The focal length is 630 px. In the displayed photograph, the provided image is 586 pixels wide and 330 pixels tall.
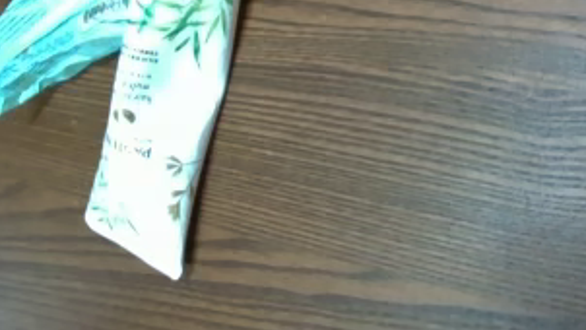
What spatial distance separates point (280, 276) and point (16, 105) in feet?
0.740

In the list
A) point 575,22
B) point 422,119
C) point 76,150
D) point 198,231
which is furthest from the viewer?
point 76,150

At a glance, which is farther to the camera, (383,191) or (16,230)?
(16,230)

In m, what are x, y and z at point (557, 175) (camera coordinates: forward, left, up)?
(0.264, -0.108, -0.005)

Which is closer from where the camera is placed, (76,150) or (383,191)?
(383,191)

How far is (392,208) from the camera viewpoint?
0.296m

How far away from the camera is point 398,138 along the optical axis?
0.966ft

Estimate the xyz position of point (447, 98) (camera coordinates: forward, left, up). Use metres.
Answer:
(0.284, -0.068, 0.029)

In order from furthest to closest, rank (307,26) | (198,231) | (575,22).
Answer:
(198,231)
(307,26)
(575,22)

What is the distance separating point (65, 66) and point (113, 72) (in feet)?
0.093

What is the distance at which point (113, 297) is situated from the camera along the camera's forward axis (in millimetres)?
377

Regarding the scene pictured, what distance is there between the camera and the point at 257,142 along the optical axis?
33.0 cm

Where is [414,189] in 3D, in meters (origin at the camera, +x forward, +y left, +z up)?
(0.291, -0.055, -0.011)

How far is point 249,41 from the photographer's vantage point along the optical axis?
1.087 feet

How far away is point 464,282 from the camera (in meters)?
0.280

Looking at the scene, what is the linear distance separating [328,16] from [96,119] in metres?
0.162

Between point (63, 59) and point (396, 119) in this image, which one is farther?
point (63, 59)

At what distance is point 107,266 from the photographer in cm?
37.9

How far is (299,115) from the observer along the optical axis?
0.318 meters

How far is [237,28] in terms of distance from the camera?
0.334 m

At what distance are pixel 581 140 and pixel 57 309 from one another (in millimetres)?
322

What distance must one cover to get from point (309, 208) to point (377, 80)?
0.232 ft

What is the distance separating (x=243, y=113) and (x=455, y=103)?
0.110m
